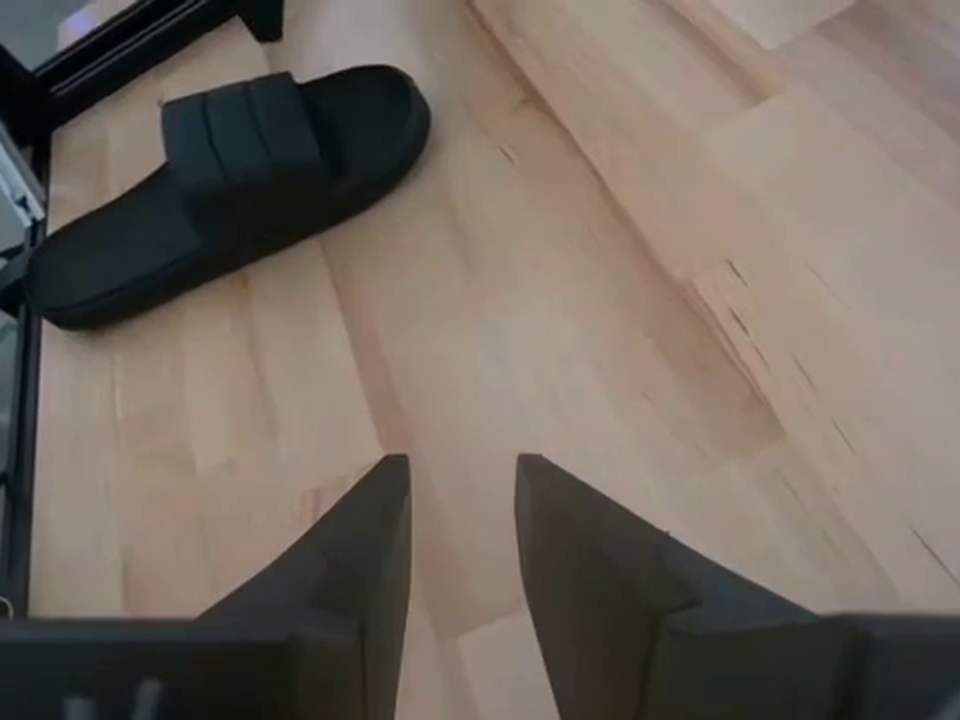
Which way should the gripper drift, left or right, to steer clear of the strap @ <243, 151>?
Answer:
right
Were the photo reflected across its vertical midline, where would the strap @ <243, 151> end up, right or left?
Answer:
right
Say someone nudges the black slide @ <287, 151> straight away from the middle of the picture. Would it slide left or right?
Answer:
left
